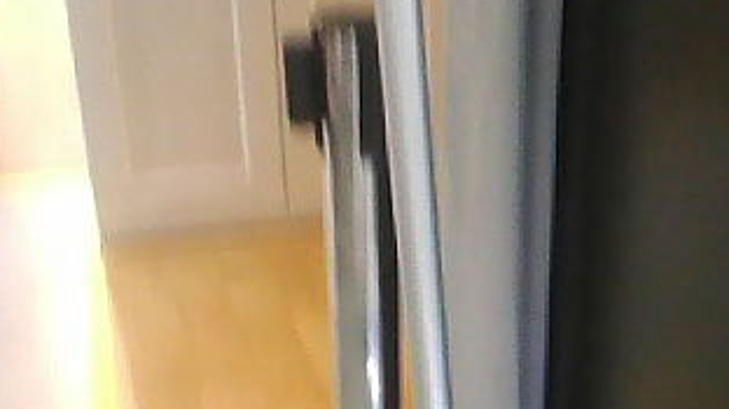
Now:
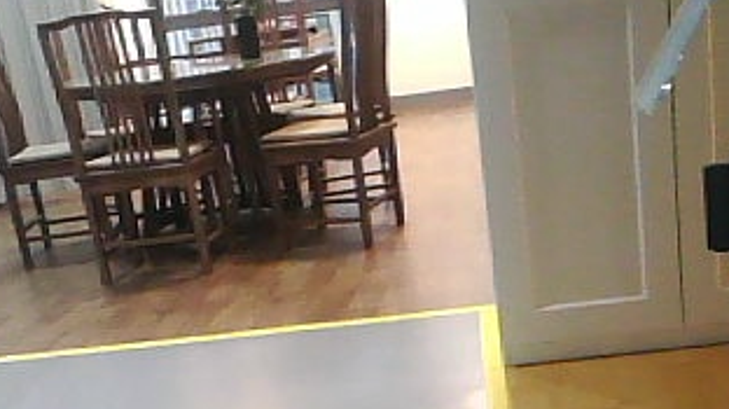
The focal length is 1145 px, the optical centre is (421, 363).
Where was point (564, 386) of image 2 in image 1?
[165, 262]
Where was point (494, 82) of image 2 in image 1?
out of view
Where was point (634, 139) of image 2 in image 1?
[233, 4]
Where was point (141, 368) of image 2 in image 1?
out of view
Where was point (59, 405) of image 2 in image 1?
out of view
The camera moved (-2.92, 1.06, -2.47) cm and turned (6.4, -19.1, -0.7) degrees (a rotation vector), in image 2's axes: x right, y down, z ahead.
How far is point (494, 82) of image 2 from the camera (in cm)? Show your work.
In image 1: out of view, so can't triangulate
Estimated depth ≈ 271.1 cm
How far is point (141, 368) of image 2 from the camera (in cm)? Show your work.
In image 1: out of view, so can't triangulate
Estimated depth ≈ 339.6 cm
